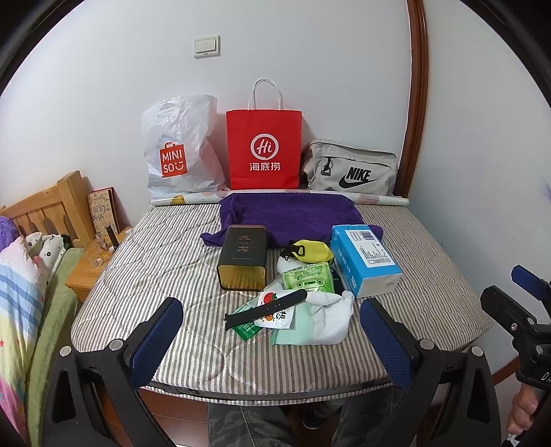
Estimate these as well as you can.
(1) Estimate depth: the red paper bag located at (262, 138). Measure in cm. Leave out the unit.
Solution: 58.9
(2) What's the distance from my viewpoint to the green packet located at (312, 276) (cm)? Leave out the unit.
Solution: 31.5
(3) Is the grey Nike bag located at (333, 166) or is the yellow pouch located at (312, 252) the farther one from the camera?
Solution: grey Nike bag
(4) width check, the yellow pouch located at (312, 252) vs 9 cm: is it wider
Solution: nope
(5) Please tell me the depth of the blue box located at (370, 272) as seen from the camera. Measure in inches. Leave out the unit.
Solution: 12.7
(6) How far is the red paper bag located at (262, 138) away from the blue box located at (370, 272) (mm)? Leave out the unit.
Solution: 485
